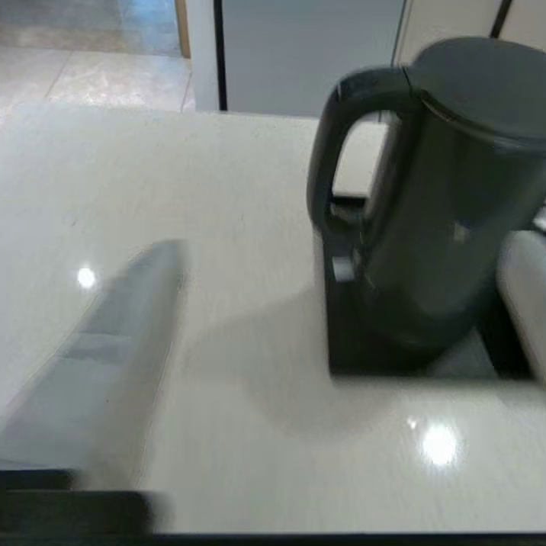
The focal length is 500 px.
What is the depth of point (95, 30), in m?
2.86
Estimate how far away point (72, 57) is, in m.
2.65
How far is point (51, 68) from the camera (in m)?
2.56
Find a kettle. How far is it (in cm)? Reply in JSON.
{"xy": [467, 199], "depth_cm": 36.7}
